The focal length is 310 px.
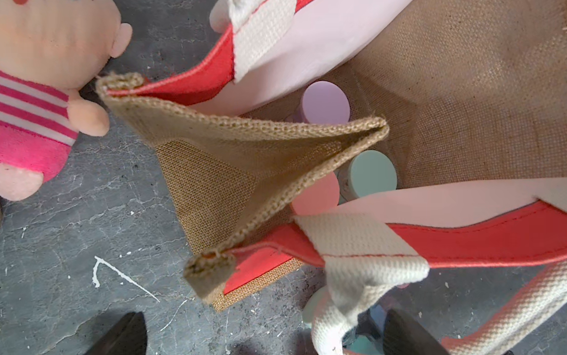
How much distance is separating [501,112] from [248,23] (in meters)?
0.212

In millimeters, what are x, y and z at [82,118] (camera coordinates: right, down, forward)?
(-164, -46, 237)

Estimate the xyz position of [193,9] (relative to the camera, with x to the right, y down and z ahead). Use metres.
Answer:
(-0.102, -0.178, 0.330)

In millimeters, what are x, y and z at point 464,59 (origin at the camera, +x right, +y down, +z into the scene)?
(136, -84, 235)

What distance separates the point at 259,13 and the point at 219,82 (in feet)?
0.095

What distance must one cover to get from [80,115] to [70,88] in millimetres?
25

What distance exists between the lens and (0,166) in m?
0.207

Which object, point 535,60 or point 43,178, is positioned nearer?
point 535,60

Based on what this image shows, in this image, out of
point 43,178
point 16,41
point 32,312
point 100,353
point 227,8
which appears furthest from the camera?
point 32,312

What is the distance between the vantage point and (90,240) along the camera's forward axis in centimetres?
27.2

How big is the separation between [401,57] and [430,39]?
35 millimetres

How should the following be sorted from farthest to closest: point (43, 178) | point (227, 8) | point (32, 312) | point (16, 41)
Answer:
point (32, 312) → point (43, 178) → point (16, 41) → point (227, 8)

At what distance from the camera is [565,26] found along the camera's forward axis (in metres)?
0.181

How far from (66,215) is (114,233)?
0.044 m

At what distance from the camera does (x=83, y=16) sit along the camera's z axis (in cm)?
22.1

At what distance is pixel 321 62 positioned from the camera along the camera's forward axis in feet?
0.794

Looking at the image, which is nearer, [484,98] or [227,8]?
[227,8]

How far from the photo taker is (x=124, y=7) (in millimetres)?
304

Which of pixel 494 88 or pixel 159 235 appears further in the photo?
pixel 159 235

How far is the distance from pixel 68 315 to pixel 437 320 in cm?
38.5

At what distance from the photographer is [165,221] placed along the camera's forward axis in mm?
294

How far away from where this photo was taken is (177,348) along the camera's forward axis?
28.6cm

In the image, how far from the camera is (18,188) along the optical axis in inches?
8.42
